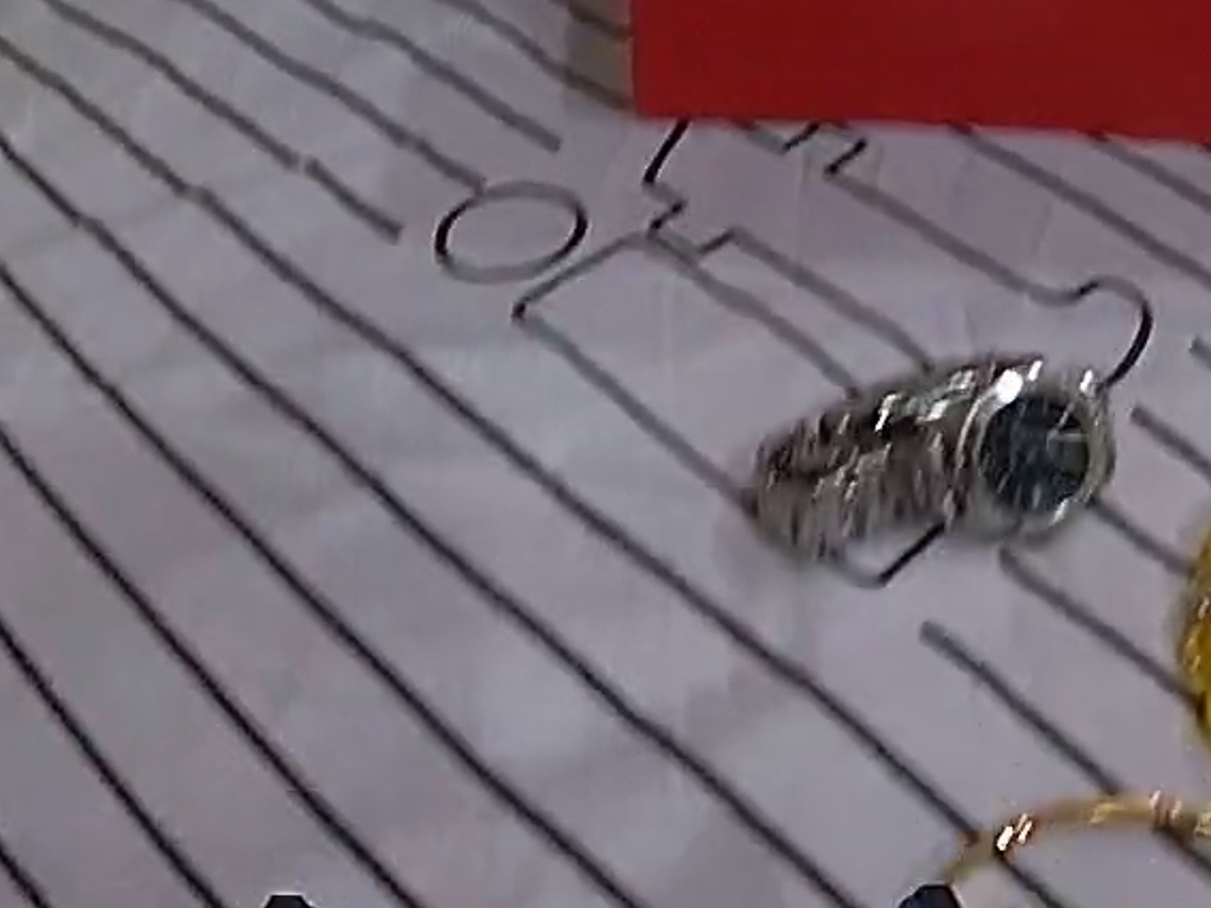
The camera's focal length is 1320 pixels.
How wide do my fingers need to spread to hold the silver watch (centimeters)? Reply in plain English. The real-world width of the silver watch is close to 2.5 centimeters.
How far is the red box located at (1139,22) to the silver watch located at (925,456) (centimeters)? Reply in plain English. The estimated distance from the silver watch to the red box is 10.2 centimeters.
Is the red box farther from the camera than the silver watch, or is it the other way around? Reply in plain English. Between the red box and the silver watch, the greater distance from the camera belongs to the red box.
